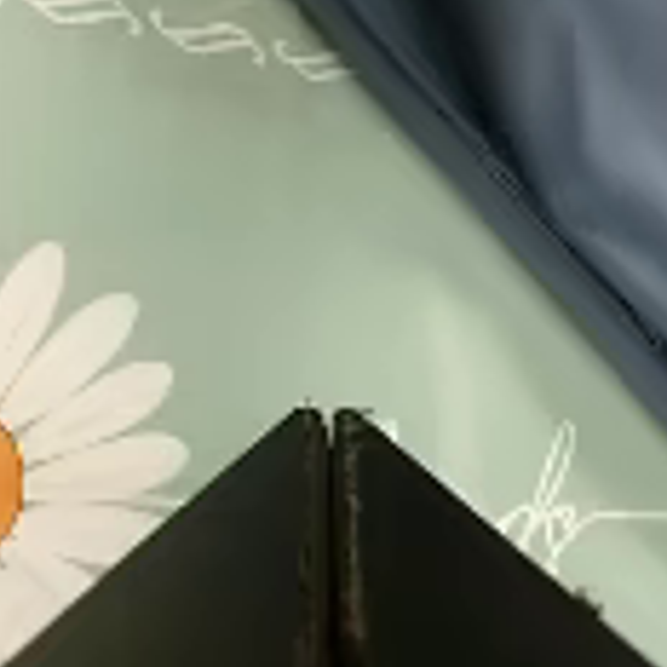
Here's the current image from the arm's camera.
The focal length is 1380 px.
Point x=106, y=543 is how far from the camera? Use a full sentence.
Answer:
In camera coordinates, point x=106, y=543 has a depth of 32.6 cm.
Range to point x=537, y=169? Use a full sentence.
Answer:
Looking through the camera, point x=537, y=169 is about 38.6 cm away.
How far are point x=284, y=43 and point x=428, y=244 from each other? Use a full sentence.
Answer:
In the real scene, point x=284, y=43 and point x=428, y=244 are separated by 6.8 cm, point to point.
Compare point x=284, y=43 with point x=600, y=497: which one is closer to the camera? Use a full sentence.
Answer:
Of point x=600, y=497 and point x=284, y=43, the one nearer the lens is point x=284, y=43.
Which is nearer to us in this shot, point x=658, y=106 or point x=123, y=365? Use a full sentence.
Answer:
Of point x=658, y=106 and point x=123, y=365, the lower depth value goes to point x=123, y=365.
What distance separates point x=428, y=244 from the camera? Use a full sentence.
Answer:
Looking through the camera, point x=428, y=244 is about 37.9 cm away.
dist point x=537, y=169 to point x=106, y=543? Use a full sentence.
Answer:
The vector from point x=537, y=169 to point x=106, y=543 has a length of 15.7 cm.
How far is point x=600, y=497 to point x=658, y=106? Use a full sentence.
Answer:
The vector from point x=600, y=497 to point x=658, y=106 has a length of 11.6 cm.
